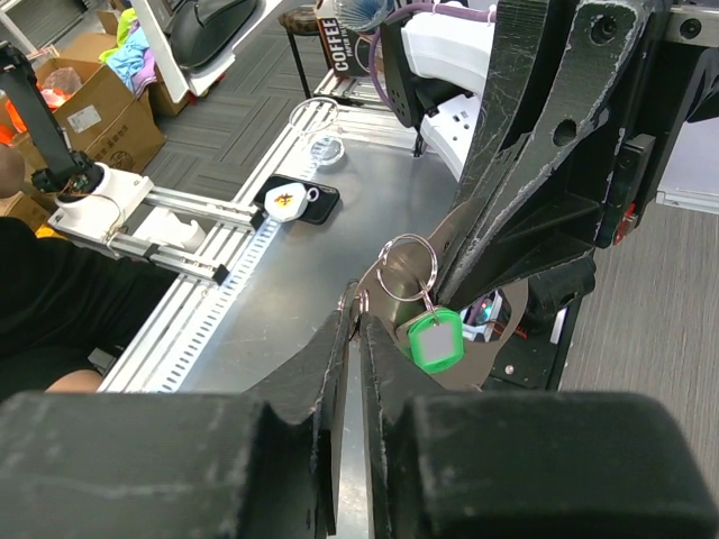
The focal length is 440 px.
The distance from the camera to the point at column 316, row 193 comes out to 74.2 cm.
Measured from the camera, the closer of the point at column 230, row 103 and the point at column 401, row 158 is the point at column 401, row 158.
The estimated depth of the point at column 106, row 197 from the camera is 77.2 cm.
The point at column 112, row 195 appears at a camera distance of 78.1 cm.
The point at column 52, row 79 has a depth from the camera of 205.0 cm.
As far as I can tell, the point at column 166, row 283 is 88.3 cm from the camera.
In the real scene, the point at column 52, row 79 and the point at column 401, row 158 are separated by 210.6 cm, point to point.
